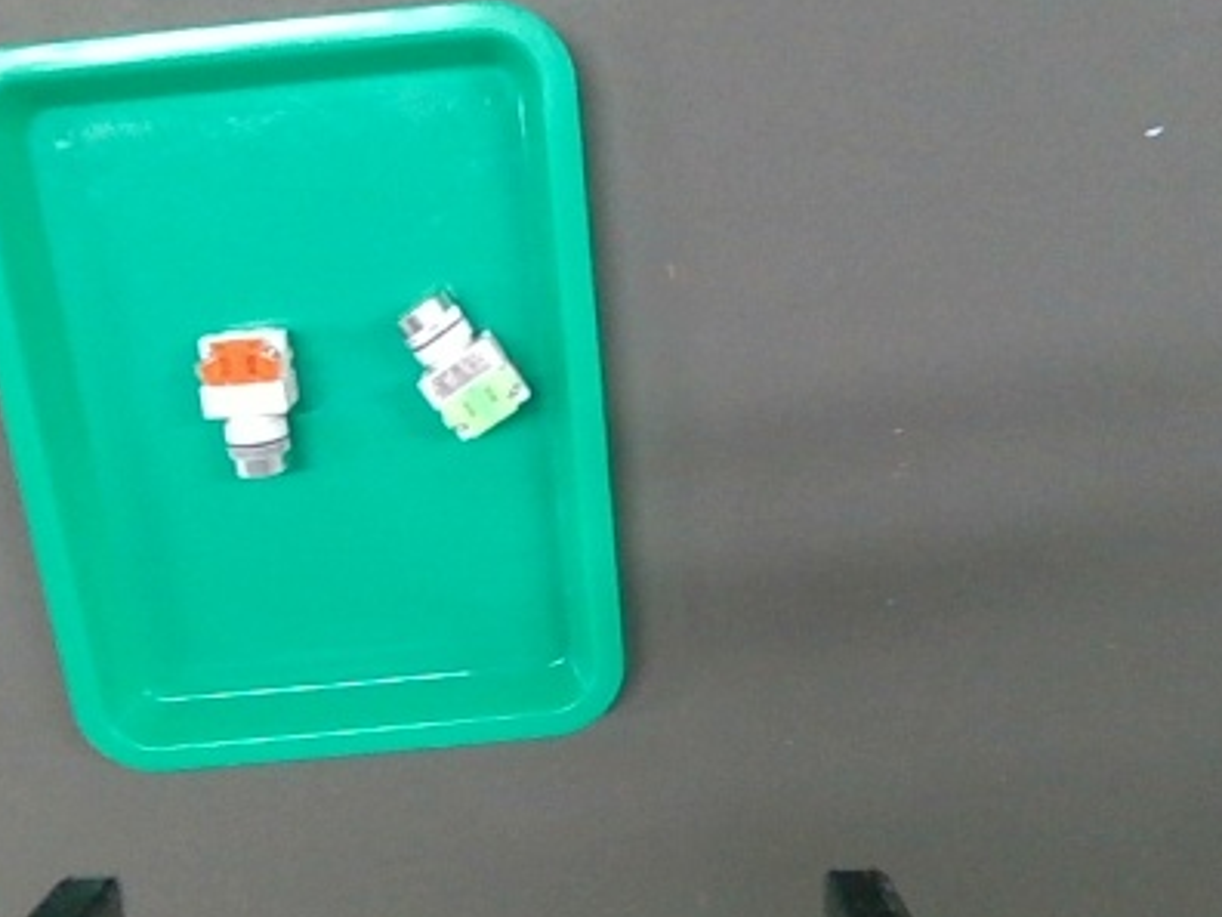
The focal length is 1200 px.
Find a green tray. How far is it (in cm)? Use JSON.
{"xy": [405, 594], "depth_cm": 58.2}
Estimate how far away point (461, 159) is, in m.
0.523
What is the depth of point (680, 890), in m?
0.636
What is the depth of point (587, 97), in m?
0.518
